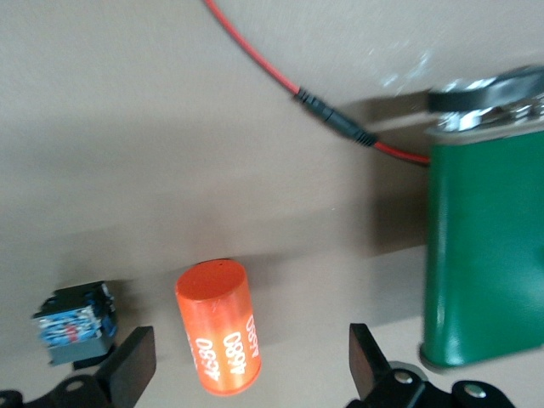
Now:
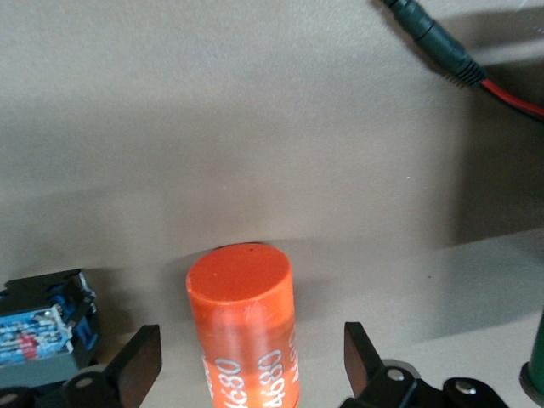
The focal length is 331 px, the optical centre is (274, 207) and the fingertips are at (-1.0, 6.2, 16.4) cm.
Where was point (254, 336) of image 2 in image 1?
[221, 322]
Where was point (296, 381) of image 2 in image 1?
[256, 356]
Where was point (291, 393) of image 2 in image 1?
[252, 364]
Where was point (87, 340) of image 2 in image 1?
[109, 330]
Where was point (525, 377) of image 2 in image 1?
[421, 353]
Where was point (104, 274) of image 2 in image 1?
[119, 284]
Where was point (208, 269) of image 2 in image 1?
[190, 278]
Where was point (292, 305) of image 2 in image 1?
[248, 301]
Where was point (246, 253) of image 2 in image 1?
[216, 267]
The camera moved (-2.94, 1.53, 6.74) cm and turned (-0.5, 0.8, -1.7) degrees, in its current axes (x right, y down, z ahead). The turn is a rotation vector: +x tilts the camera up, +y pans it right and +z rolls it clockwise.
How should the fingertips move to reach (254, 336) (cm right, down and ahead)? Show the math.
Same point in image 1: (221, 322)
Lens distortion: small
Without the rotation = (221, 322) rotated by (0.5, -0.8, 1.7) degrees = (213, 317)
Disparity in x = 213 - 254 = -41 px
Pixels from centre = 213 - 274 = -61 px
Depth = (focal length × move right - pixels from centre × move ahead) / disparity = (331 × (-2.94) - (-61) × 6.74) / (-41) = (-973.14 - (-411.14)) / (-41) = -562 / (-41) = 13.7 cm
Right of the camera = (x - centre x) × depth / focal length = (254 - 274) × 13.7 / 331 = -0.8 cm
Down from the camera = (y - centre y) × depth / focal length = (336 - 207) × 13.7 / 331 = 5.3 cm
Offset = (right, down, depth) - fingertips = (-0.8, 5.3, 13.7) - (-1.0, 6.2, 16.4) = (0.2, -0.9, -2.7) cm
Is that point where the fingertips would close? maybe
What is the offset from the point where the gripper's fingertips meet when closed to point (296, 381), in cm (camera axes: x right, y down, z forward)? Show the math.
Same point in image 1: (256, 356)
Lens distortion: small
Without the rotation = (256, 356) rotated by (0.5, -0.8, 1.7) degrees = (247, 352)
Disparity in x = 247 - 296 = -49 px
Pixels from centre = 247 - 274 = -27 px
Depth = (focal length × move right - pixels from centre × move ahead) / disparity = (331 × (-2.94) - (-27) × 6.74) / (-49) = (-973.14 - (-181.98)) / (-49) = -791.16 / (-49) = 16.1 cm
Right of the camera = (x - centre x) × depth / focal length = (296 - 274) × 16.1 / 331 = 1.1 cm
Down from the camera = (y - centre y) × depth / focal length = (381 - 207) × 16.1 / 331 = 8.5 cm
Offset = (right, down, depth) - fingertips = (1.1, 8.5, 16.1) - (-1.0, 6.2, 16.4) = (2.1, 2.3, -0.3) cm
Is that point where the fingertips would close? no
